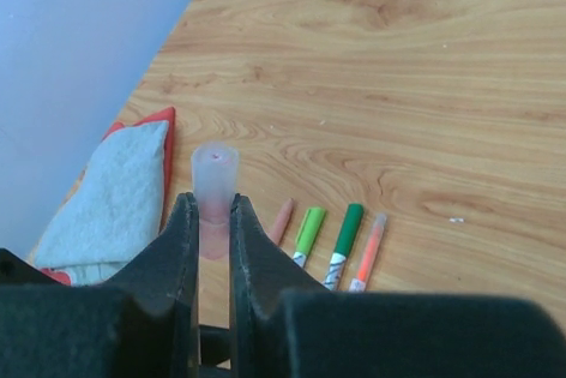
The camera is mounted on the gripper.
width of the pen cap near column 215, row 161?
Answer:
My estimate is 0.012 meters.
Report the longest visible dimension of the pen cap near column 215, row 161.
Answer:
0.024 meters end to end.
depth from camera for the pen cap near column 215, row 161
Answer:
About 0.128 meters from the camera.
